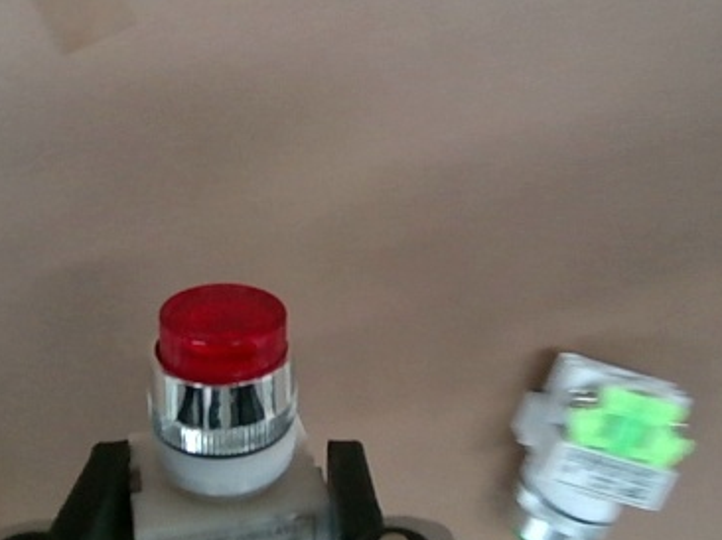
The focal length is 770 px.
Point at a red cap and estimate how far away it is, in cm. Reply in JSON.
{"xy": [221, 334], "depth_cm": 13.5}
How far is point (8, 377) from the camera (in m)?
0.245
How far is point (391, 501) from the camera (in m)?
0.258
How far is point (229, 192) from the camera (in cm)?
22.9
